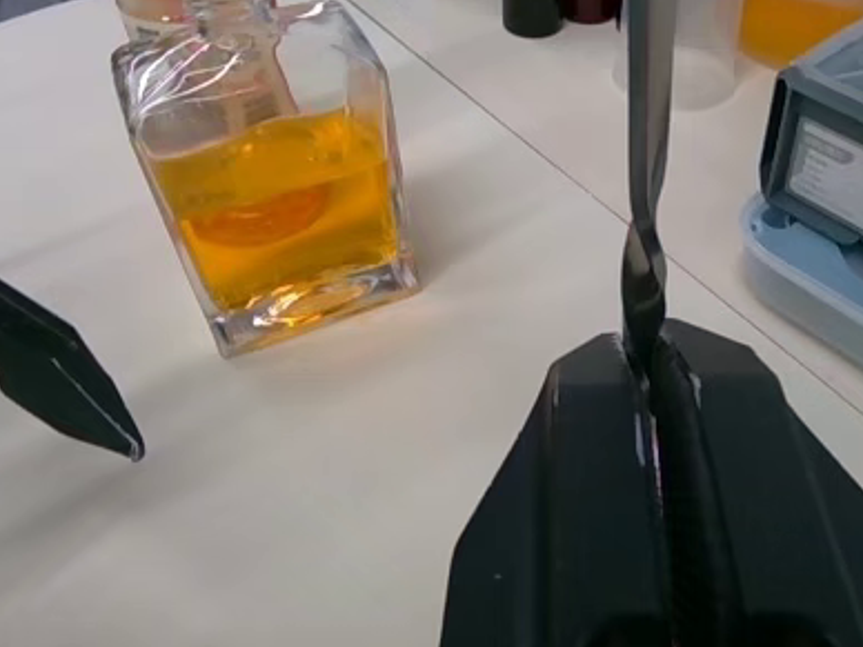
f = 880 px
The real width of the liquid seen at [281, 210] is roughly 8 centimetres.
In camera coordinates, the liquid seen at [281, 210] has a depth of 32 centimetres.
